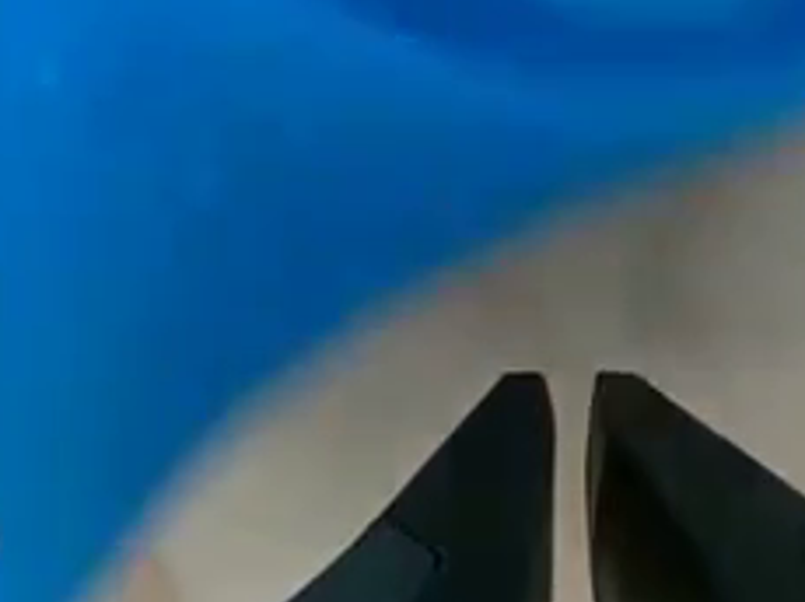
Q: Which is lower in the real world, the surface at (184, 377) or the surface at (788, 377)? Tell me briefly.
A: Of the surface at (184, 377) and the surface at (788, 377), the surface at (788, 377) is lower.
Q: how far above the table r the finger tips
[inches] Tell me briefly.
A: To bring its tips level with the table, the hand must descend 0.6 inches.
